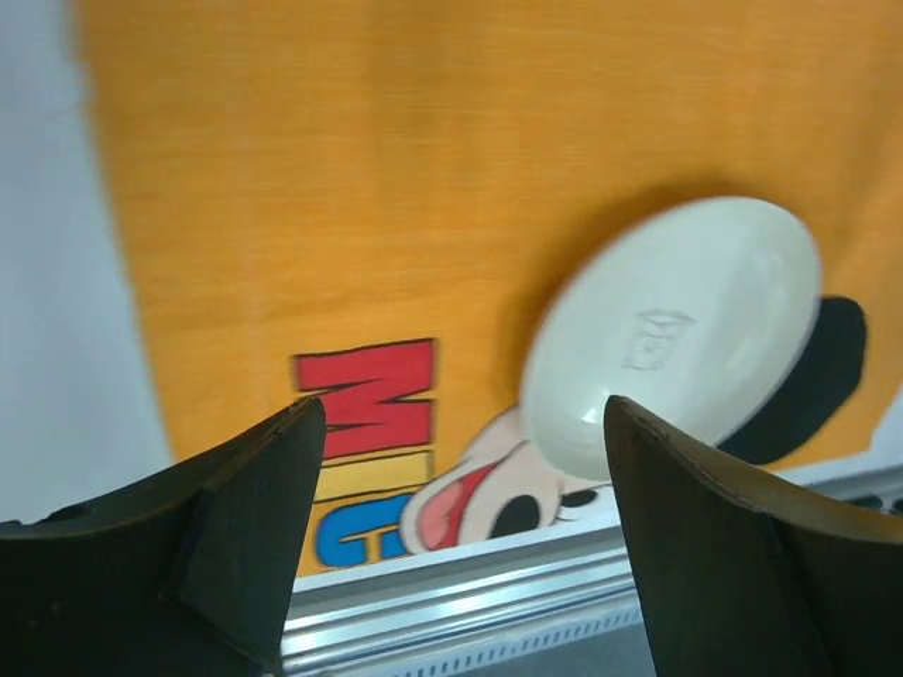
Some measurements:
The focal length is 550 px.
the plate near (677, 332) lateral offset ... Right by 13.5 cm.
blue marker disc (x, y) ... No blue marker disc in this image.
